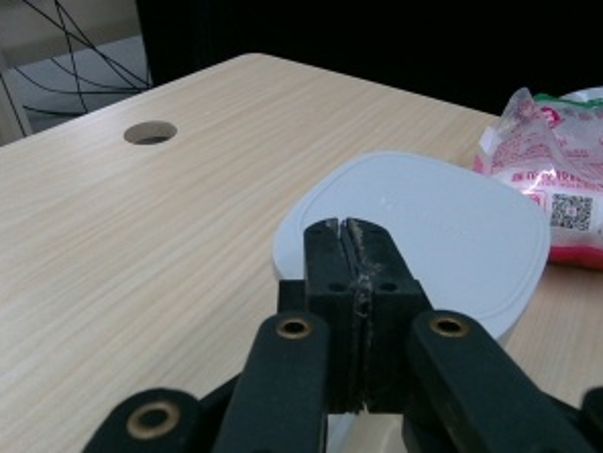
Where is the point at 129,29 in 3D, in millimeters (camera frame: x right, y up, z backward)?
(-639, 731, -1639)

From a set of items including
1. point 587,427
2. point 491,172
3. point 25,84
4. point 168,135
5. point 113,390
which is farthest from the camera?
point 25,84

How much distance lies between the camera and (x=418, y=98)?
50.8 centimetres

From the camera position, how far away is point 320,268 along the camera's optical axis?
91mm

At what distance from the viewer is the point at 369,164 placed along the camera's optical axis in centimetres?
17.0

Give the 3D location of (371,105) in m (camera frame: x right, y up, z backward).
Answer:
(0.078, 0.135, -0.489)

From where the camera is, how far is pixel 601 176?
283mm

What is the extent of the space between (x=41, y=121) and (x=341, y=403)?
1.909m

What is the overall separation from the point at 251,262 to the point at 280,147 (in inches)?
6.11

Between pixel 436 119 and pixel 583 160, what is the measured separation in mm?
182

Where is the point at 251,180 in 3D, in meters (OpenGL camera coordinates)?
(-0.041, 0.038, -0.367)

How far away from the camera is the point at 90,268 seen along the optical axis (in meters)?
0.284

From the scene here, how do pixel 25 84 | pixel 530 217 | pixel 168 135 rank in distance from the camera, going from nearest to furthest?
pixel 530 217, pixel 168 135, pixel 25 84

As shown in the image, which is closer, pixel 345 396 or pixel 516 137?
pixel 345 396

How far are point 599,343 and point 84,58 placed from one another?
1.871m

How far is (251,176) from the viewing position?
0.370 metres

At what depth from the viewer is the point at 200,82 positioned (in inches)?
20.98

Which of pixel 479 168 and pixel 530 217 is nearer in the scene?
pixel 530 217

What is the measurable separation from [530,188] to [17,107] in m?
1.692

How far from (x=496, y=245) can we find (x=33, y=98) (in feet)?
6.387

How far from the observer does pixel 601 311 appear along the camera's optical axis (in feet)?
0.864

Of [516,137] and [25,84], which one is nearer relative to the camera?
[516,137]

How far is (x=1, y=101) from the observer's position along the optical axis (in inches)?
57.45
